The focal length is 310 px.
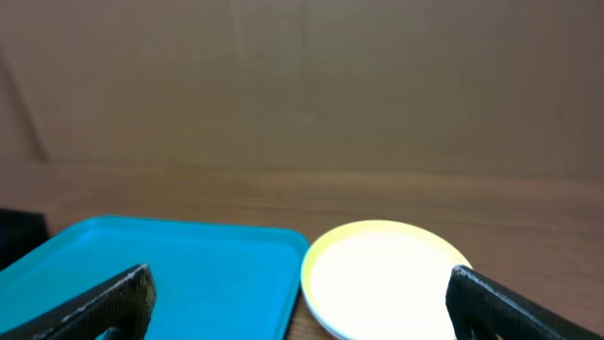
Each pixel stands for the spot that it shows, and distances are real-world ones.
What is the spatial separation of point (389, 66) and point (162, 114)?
51.9cm

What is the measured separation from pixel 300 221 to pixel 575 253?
14.03 inches

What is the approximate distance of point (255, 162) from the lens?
705 millimetres

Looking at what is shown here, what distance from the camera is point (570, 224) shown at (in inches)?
16.60

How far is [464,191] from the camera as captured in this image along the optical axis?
1.737 feet

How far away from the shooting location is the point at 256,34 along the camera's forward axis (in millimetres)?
594

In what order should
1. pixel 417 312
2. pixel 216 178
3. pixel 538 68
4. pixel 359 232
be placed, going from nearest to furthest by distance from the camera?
1. pixel 417 312
2. pixel 359 232
3. pixel 538 68
4. pixel 216 178

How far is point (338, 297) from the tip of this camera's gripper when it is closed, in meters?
0.263

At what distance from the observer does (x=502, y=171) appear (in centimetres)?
56.8

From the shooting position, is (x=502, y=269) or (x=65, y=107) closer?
(x=502, y=269)

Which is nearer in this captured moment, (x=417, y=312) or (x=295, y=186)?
(x=417, y=312)

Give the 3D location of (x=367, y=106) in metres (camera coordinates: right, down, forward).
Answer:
(0.131, -0.120, 0.590)

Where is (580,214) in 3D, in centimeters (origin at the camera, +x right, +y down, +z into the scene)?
(40.7, 6.7, 43.9)

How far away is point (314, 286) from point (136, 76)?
637 millimetres

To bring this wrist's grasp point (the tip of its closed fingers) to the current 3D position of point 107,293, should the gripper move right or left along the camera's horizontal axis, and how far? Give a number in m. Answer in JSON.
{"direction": "left", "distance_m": 0.046}

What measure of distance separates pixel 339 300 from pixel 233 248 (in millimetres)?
177

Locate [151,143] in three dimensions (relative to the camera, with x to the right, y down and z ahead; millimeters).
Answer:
(-371, -64, 765)

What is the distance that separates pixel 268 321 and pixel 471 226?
315 millimetres

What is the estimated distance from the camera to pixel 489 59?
0.507 metres

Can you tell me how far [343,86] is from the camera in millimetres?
589

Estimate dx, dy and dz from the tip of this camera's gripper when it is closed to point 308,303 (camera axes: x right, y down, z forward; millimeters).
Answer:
(9, 101, 213)

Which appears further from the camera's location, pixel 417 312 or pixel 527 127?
pixel 527 127

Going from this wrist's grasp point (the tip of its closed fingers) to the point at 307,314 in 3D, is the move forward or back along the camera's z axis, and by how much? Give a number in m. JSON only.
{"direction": "forward", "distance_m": 0.232}

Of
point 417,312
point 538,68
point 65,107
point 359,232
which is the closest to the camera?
point 417,312

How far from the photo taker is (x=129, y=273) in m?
0.084

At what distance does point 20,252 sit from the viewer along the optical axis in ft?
1.502

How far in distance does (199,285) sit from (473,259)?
34.1cm
